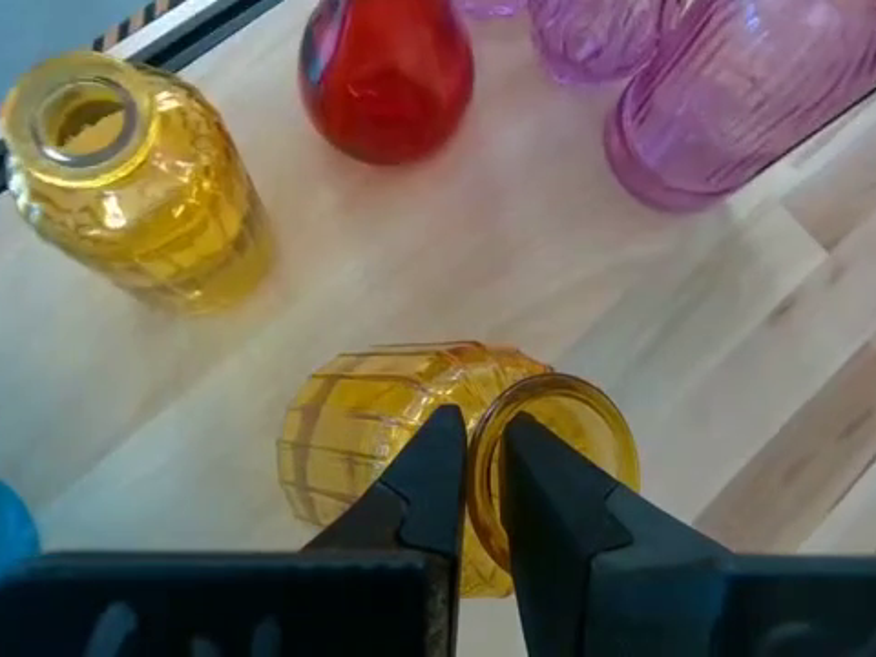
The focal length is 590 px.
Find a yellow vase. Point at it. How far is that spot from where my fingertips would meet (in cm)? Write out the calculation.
Where the fingertips would meet: pixel (487, 436), depth ~ 11.0 cm
Yellow vase: pixel (128, 174), depth ~ 14.5 cm
Ahead = object depth - fingertip depth = 14.5 - 11.0 = 3.5 cm
Right of the fingertips ~ -8.5 cm
Down from the fingertips ~ -5.8 cm
Straight-line distance = sqrt(ahead**2 + right**2 + down**2) = sqrt(3.5**2 + (-8.5)**2 + (-5.8)**2) = 10.9 cm
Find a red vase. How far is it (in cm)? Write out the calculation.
Pixel: (384, 77)
Edges: (300, 83), (471, 83)
Span in pixels = 471 - 300 = 171 px
Real span ~ 6.4 cm
Distance from the camera = focal length * real span / span in pixels = 590 * 6.4 / 171 = 22.1 cm
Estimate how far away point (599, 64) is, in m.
0.238
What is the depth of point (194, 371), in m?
0.227
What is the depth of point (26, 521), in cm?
20.8
